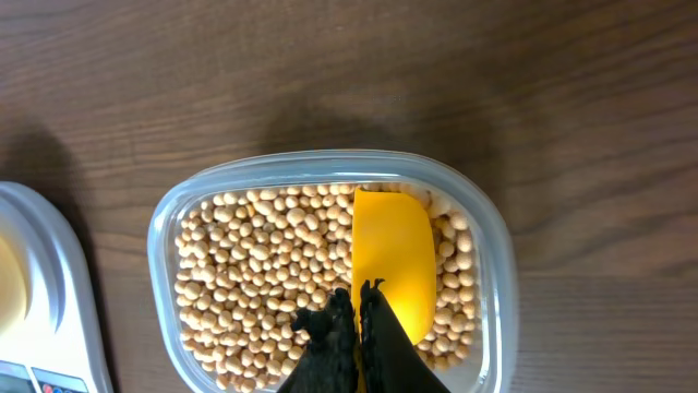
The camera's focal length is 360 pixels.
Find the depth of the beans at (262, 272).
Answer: ~16.9 centimeters
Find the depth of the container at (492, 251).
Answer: ~12.2 centimeters
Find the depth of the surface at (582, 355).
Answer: ~18.2 centimeters
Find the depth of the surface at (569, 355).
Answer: ~18.4 centimeters
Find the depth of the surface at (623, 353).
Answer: ~17.6 centimeters
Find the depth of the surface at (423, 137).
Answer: ~19.1 centimeters
